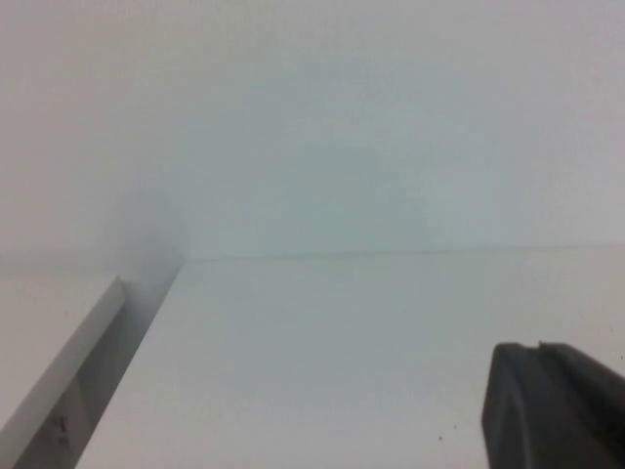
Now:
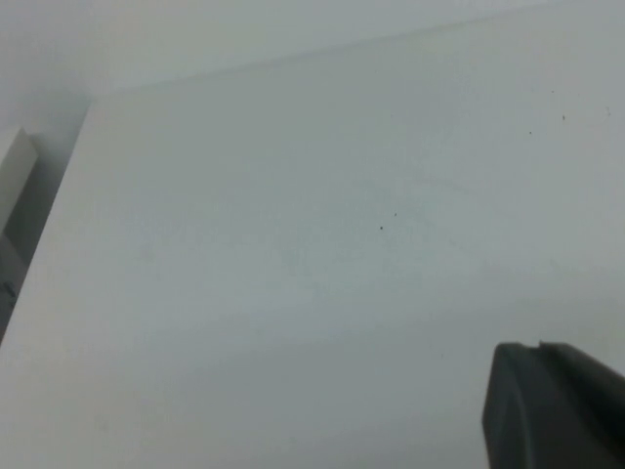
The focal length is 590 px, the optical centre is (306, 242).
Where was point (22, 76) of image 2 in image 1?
[130, 233]
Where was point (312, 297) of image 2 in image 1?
out of view
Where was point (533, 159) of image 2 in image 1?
hidden
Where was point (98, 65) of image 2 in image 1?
[196, 233]
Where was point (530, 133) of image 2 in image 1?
hidden
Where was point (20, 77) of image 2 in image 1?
[127, 233]
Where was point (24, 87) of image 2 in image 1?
[129, 242]
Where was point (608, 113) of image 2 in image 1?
out of view
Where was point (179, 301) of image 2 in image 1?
out of view
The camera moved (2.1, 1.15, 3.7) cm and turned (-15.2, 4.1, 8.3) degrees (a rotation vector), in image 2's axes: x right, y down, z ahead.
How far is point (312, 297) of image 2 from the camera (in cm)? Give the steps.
Same point in image 1: out of view, so can't triangulate
Estimated depth ≈ 30.2 cm
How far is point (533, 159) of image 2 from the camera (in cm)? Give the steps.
Same point in image 1: hidden, so can't triangulate
Estimated depth ≈ 35.9 cm
